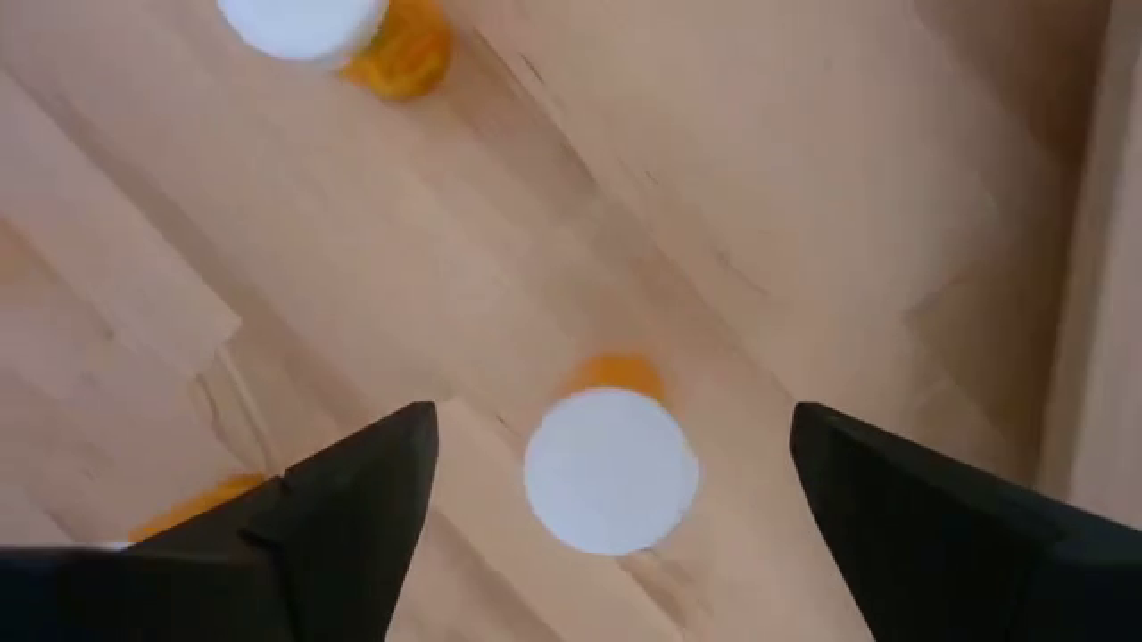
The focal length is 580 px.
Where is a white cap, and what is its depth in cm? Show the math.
Position in the image: (612, 473)
Endpoints: (549, 411), (668, 530)
Apparent size = sqrt((668 - 549)^2 + (530 - 411)^2) = 168 px
True size: about 4.4 cm
Depth = focal length * true size / apparent size = 580 * 4.4 / 168 = 15.2 cm
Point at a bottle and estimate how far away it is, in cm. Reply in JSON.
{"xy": [363, 27], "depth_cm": 14.1}
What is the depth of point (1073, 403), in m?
0.16
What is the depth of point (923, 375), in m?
0.20
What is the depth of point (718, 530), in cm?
21.8
